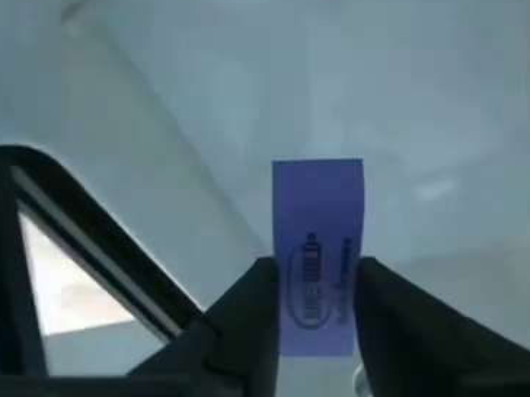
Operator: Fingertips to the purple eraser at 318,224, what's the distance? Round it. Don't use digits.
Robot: two centimetres
